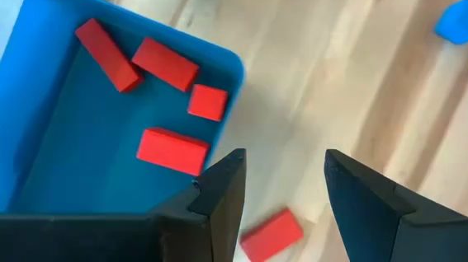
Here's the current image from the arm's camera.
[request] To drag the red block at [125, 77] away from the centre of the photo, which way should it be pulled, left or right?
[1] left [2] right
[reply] 1
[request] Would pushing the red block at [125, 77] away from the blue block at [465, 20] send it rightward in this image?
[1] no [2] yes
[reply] 1
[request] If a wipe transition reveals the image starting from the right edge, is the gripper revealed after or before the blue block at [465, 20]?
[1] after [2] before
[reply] 1
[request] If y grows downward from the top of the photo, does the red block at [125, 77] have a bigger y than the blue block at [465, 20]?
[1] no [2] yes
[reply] 2
